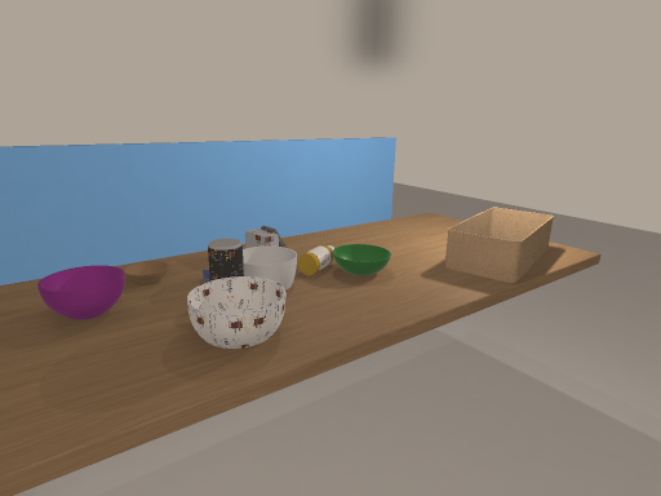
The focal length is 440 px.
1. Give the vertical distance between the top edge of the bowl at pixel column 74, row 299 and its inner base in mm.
64
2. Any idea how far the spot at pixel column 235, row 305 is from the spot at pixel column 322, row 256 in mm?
280
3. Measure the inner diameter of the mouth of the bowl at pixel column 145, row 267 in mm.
88
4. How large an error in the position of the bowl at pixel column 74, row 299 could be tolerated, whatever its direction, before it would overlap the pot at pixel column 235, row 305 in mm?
150
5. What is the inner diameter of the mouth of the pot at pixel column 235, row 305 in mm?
159
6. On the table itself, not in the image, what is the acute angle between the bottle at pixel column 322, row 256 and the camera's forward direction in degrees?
26
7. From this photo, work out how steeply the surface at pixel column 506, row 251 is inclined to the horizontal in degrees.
90
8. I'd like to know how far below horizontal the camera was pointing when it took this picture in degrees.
17
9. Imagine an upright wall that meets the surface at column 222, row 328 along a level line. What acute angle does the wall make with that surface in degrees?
7
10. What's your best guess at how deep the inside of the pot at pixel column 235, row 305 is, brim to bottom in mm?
67
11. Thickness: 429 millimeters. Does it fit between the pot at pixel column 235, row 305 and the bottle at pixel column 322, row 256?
Nope.
